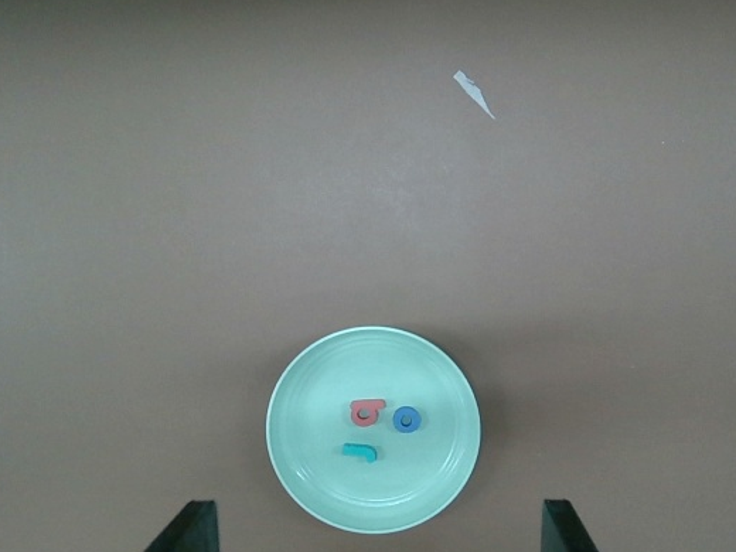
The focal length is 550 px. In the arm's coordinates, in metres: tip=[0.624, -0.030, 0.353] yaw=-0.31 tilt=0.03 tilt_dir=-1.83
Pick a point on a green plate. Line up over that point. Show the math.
Green plate: pixel (391, 493)
Where the gripper would land: (405, 324)
Gap right in the picture ≈ -0.017 m
Gap up in the picture ≈ -0.163 m
Picture right, in the arm's axes = (cos(yaw), sin(yaw)) = (cos(-0.31), sin(-0.31)) = (0.952, -0.305)
Picture up, in the arm's axes = (-sin(yaw), cos(yaw)) = (0.305, 0.952)
Move = gap right * picture right + gap up * picture up = -0.017 * (0.952, -0.305) + (-0.163) * (0.305, 0.952) = (-0.066, -0.150) m
Goal = tip + move = (0.624, -0.030) + (-0.066, -0.150) = (0.558, -0.180) m
Length of the move = sqrt((-0.066)^2 + (-0.150)^2) = 0.164 m
Lined up already (within 0.02 m)? 0.164 >= 0.02, so no
